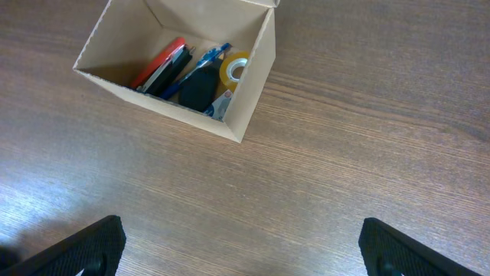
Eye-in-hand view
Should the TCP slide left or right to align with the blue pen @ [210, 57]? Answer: left
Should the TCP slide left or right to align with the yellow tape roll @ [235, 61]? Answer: left
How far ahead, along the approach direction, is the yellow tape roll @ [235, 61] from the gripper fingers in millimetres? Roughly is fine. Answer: 281 mm
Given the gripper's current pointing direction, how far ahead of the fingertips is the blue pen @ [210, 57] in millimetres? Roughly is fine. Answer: 298 mm
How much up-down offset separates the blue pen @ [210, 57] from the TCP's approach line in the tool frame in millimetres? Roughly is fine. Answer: up 28 mm
